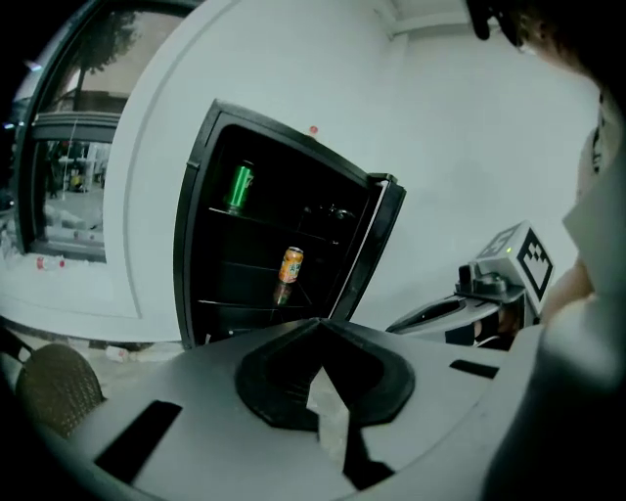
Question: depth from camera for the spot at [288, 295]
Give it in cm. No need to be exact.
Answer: Depth: 44 centimetres.

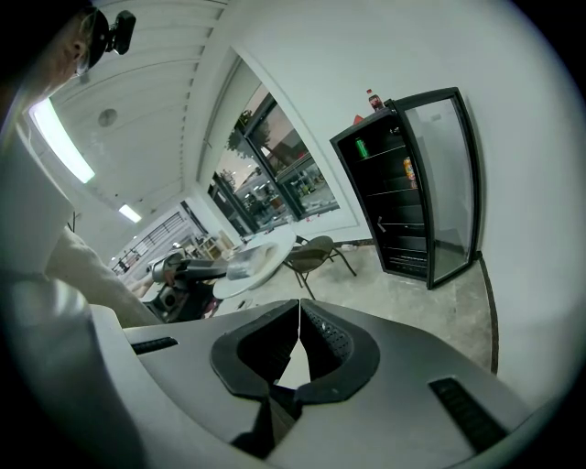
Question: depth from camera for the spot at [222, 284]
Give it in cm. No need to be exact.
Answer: Depth: 19 centimetres.

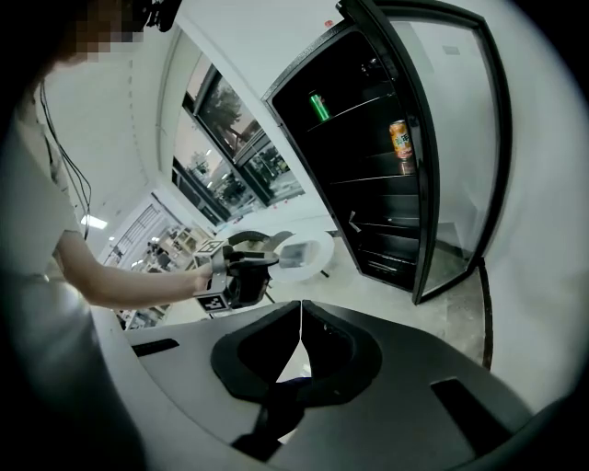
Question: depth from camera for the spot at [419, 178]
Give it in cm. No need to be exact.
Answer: Depth: 23 centimetres.

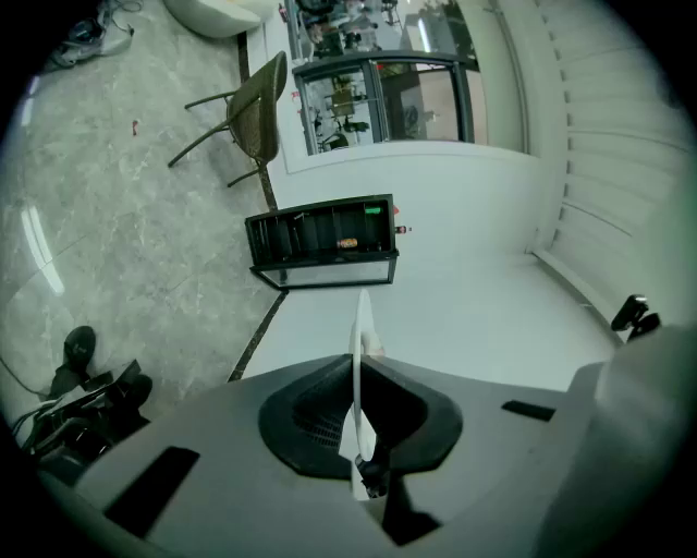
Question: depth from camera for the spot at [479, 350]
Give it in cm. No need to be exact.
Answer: Depth: 72 centimetres.

